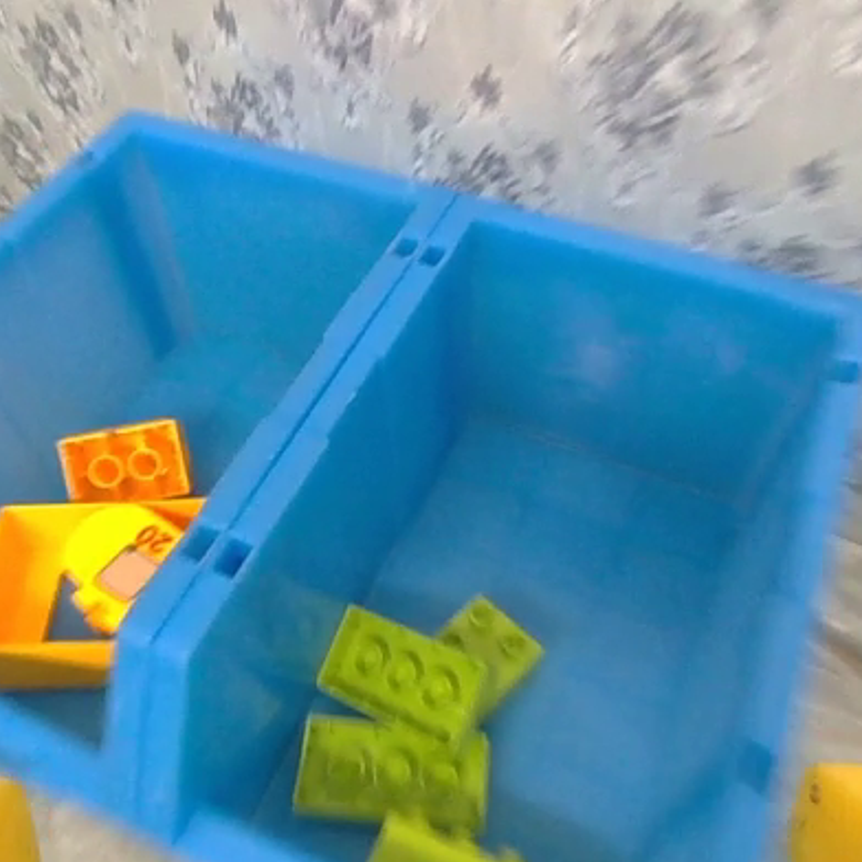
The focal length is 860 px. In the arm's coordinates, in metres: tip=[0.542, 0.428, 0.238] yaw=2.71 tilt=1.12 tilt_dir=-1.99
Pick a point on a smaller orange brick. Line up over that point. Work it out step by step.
Smaller orange brick: at (133, 462)
Going straight down, the gripper lands: below the picture
Error right in the picture ≈ -0.117 m
Error up in the picture ≈ 0.202 m
Picture right, in the arm's axes = (cos(yaw), sin(yaw)) = (cos(2.71), sin(2.71)) = (-0.908, 0.418)
Picture up, in the arm's axes = (-sin(yaw), cos(yaw)) = (-0.418, -0.908)
Move = error right · picture right + error up · picture up = -0.117 · (-0.908, 0.418) + 0.202 · (-0.418, -0.908) = (0.022, -0.232) m
Goal = tip + move = (0.542, 0.428) + (0.022, -0.232) = (0.564, 0.196) m
Length of the move = √(0.022² + (-0.232)²) = 0.233 m
Already lined up (within 0.02 m)? 0.233 ≥ 0.02, so no
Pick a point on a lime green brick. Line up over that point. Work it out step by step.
Lime green brick: at (388, 671)
Going straight down, the gripper lands: below the picture
Error right in the picture ≈ -0.011 m
Error up in the picture ≈ 0.108 m
Picture right, in the arm's axes = (cos(yaw), sin(yaw)) = (cos(2.71), sin(2.71)) = (-0.908, 0.418)
Picture up, in the arm's axes = (-sin(yaw), cos(yaw)) = (-0.418, -0.908)
Move = error right · picture right + error up · picture up = -0.011 · (-0.908, 0.418) + 0.108 · (-0.418, -0.908) = (-0.035, -0.103) m
Goal = tip + move = (0.542, 0.428) + (-0.035, -0.103) = (0.507, 0.325) m
Length of the move = √((-0.035)² + (-0.103)²) = 0.109 m
Already lined up (within 0.02 m)? 0.109 ≥ 0.02, so no
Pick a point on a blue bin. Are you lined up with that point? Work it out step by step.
Blue bin: at (440, 396)
Going straight down, the gripper lands: below the picture
Error right in the picture ≈ 0.011 m
Error up in the picture ≈ 0.213 m
Picture right, in the arm's axes = (cos(yaw), sin(yaw)) = (cos(2.71), sin(2.71)) = (-0.908, 0.418)
Picture up, in the arm's axes = (-sin(yaw), cos(yaw)) = (-0.418, -0.908)
Move = error right · picture right + error up · picture up = 0.011 · (-0.908, 0.418) + 0.213 · (-0.418, -0.908) = (-0.099, -0.189) m
Goal = tip + move = (0.542, 0.428) + (-0.099, -0.189) = (0.443, 0.239) m
Length of the move = √((-0.099)² + (-0.189)²) = 0.213 m
Lined up (within 0.02 m)? 0.213 ≥ 0.02, so no
